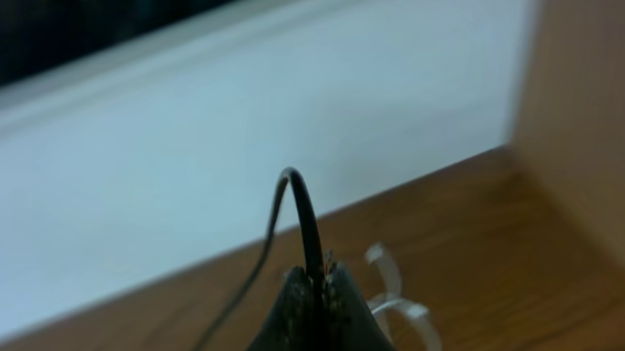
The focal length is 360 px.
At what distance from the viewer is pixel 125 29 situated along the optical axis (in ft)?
1.484

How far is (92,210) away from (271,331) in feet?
1.714

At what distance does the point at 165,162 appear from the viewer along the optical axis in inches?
18.80

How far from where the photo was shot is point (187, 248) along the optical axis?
607mm

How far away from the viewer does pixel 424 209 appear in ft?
2.061

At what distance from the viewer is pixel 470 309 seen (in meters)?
0.506

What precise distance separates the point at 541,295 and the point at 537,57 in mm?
334

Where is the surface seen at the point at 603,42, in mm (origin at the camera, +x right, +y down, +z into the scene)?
(327, -150, 397)

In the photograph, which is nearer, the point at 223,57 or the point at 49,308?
the point at 223,57

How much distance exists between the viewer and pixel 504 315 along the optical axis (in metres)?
0.492

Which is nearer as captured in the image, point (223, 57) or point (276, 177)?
point (223, 57)

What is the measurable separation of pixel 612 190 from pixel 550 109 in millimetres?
134

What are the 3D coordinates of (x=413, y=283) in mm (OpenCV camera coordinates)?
(154, 164, 548)

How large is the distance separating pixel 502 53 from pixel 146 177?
1.760ft

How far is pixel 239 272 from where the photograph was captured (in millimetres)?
629

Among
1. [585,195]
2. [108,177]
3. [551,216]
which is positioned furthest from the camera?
[551,216]

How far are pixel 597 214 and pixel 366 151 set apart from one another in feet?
1.121

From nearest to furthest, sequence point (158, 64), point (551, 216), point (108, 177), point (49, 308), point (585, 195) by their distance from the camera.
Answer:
point (158, 64), point (108, 177), point (585, 195), point (551, 216), point (49, 308)

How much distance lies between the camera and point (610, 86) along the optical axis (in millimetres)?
412

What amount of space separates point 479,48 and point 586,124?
17.1 centimetres

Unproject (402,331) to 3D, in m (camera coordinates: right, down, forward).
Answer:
(0.127, 0.221, 0.507)

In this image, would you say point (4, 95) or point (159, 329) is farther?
point (159, 329)

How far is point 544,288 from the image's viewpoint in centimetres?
50.1
